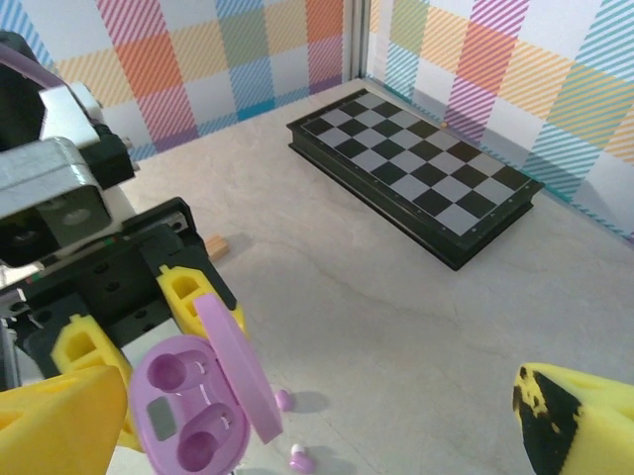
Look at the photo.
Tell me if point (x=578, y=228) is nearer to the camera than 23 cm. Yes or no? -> No.
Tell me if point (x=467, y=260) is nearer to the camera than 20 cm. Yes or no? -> No.
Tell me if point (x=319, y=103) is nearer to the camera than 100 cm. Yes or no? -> Yes.
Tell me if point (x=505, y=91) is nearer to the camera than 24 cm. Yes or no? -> No.
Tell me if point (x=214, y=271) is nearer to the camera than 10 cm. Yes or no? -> No.
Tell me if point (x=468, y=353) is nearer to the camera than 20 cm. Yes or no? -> No.
